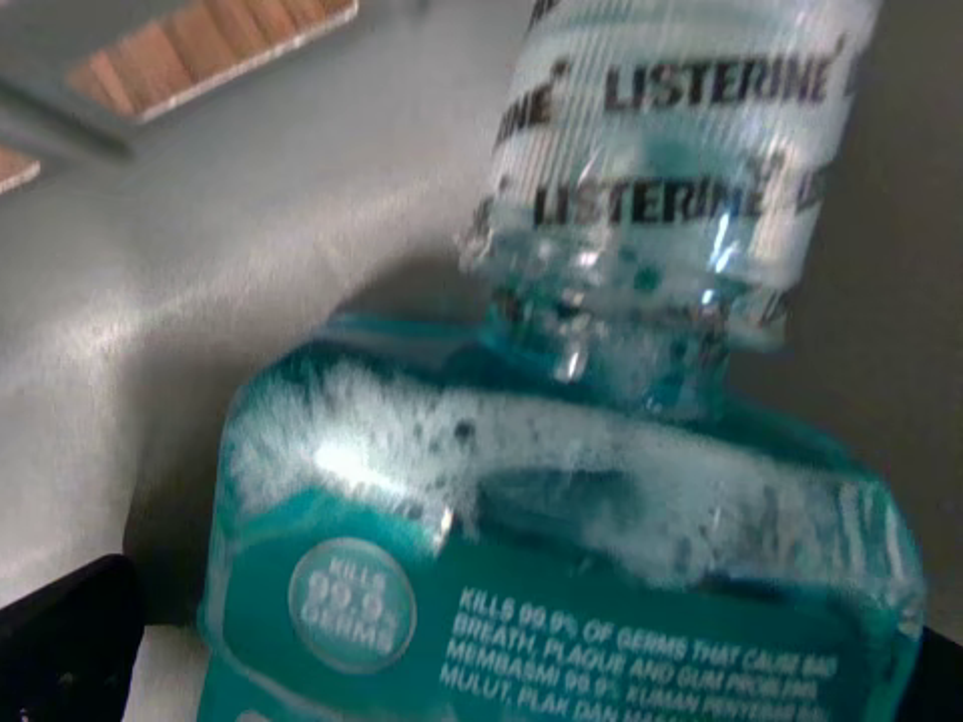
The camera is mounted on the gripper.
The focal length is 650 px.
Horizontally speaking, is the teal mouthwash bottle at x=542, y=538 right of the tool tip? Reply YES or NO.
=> YES
